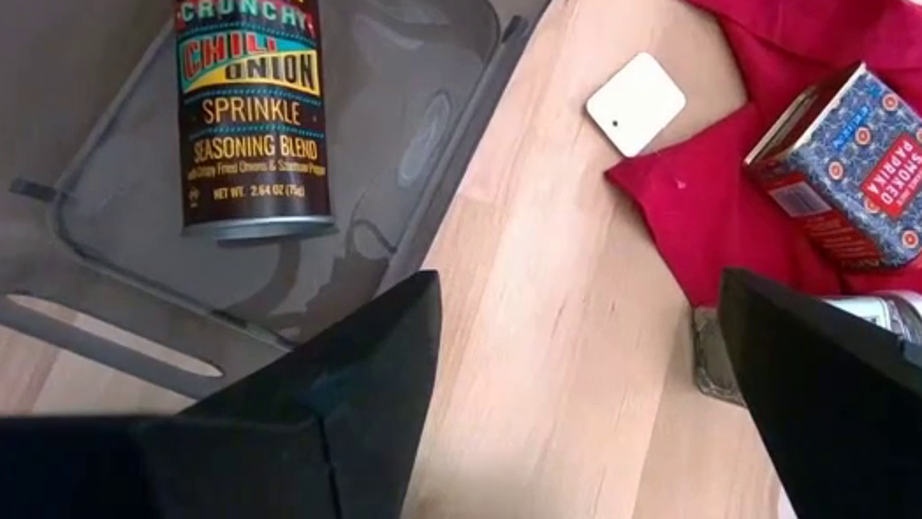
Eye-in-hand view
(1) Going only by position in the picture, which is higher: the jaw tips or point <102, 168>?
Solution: point <102, 168>
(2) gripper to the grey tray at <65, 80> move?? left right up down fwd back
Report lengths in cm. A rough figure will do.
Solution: left: 19 cm, up: 2 cm, forward: 13 cm
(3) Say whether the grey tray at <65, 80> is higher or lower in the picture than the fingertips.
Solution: higher
